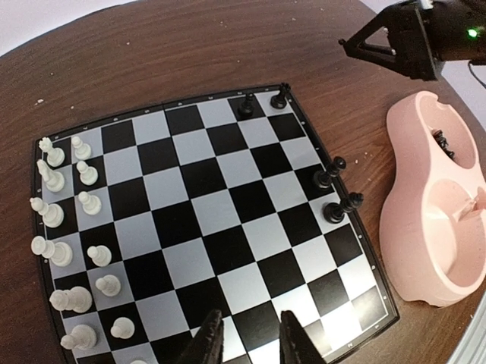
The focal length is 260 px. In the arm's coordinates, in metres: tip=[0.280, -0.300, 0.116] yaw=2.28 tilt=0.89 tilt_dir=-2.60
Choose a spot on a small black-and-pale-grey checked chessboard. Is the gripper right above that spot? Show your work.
Small black-and-pale-grey checked chessboard: pixel (209, 221)
Where the gripper would land: (228, 313)
Error right in the picture ≈ -0.017 m
Error up in the picture ≈ 0.070 m
Picture right, in the arm's axes = (cos(yaw), sin(yaw)) = (cos(2.28), sin(2.28)) = (-0.651, 0.759)
Picture up, in the arm's axes = (-sin(yaw), cos(yaw)) = (-0.759, -0.651)
Move = error right * picture right + error up * picture up = -0.017 * (-0.651, 0.759) + 0.070 * (-0.759, -0.651) = (-0.042, -0.058) m
New position = tip + move = (0.280, -0.300) + (-0.042, -0.058) = (0.238, -0.358) m
Length of the move = sqrt((-0.042)^2 + (-0.058)^2) = 0.072 m
Lined up (within 0.02 m)? 0.072 >= 0.02, so no
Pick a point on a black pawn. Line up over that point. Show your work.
Black pawn: pixel (335, 211)
Where the gripper would land: (228, 313)
Error right in the picture ≈ 0.086 m
Error up in the picture ≈ 0.080 m
Picture right, in the arm's axes = (cos(yaw), sin(yaw)) = (cos(2.28), sin(2.28)) = (-0.651, 0.759)
Picture up, in the arm's axes = (-sin(yaw), cos(yaw)) = (-0.759, -0.651)
Move = error right * picture right + error up * picture up = 0.086 * (-0.651, 0.759) + 0.080 * (-0.759, -0.651) = (-0.117, 0.013) m
New position = tip + move = (0.280, -0.300) + (-0.117, 0.013) = (0.163, -0.287) m
Length of the move = sqrt((-0.117)^2 + 0.013^2) = 0.118 m
Lined up already (within 0.02 m)? 0.118 >= 0.02, so no
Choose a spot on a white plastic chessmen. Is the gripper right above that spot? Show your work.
White plastic chessmen: pixel (59, 252)
Where the gripper would land: (228, 313)
Error right in the picture ≈ -0.129 m
Error up in the picture ≈ 0.029 m
Picture right, in the arm's axes = (cos(yaw), sin(yaw)) = (cos(2.28), sin(2.28)) = (-0.651, 0.759)
Picture up, in the arm's axes = (-sin(yaw), cos(yaw)) = (-0.759, -0.651)
Move = error right * picture right + error up * picture up = -0.129 * (-0.651, 0.759) + 0.029 * (-0.759, -0.651) = (0.062, -0.117) m
New position = tip + move = (0.280, -0.300) + (0.062, -0.117) = (0.342, -0.417) m
Length of the move = sqrt(0.062^2 + (-0.117)^2) = 0.132 m
Lined up (within 0.02 m)? 0.132 >= 0.02, so no
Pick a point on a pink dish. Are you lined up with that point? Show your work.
Pink dish: pixel (433, 225)
Where the gripper would land: (228, 313)
Error right in the picture ≈ 0.241 m
Error up in the picture ≈ 0.079 m
Picture right, in the arm's axes = (cos(yaw), sin(yaw)) = (cos(2.28), sin(2.28)) = (-0.651, 0.759)
Picture up, in the arm's axes = (-sin(yaw), cos(yaw)) = (-0.759, -0.651)
Move = error right * picture right + error up * picture up = 0.241 * (-0.651, 0.759) + 0.079 * (-0.759, -0.651) = (-0.217, 0.131) m
New position = tip + move = (0.280, -0.300) + (-0.217, 0.131) = (0.063, -0.169) m
Length of the move = sqrt((-0.217)^2 + 0.131^2) = 0.253 m
Lined up (within 0.02 m)? 0.253 >= 0.02, so no
